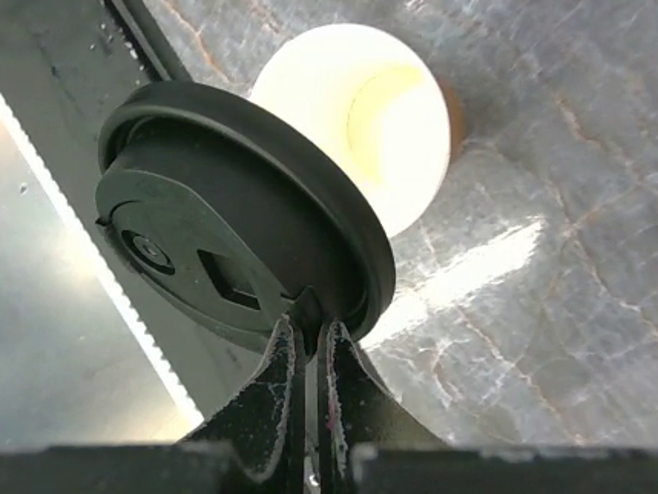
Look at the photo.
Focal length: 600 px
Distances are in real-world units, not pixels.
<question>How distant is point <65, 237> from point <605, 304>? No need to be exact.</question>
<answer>14 in.</answer>
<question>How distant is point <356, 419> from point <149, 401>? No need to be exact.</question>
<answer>16 in.</answer>
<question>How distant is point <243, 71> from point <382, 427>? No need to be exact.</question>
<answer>12 in.</answer>
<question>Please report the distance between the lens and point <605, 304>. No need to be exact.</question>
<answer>12 in.</answer>
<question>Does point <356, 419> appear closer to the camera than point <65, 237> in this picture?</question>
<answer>Yes.</answer>
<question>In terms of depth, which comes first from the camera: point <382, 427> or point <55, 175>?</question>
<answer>Point <382, 427>.</answer>
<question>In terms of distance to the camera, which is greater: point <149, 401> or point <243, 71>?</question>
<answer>Point <149, 401>.</answer>
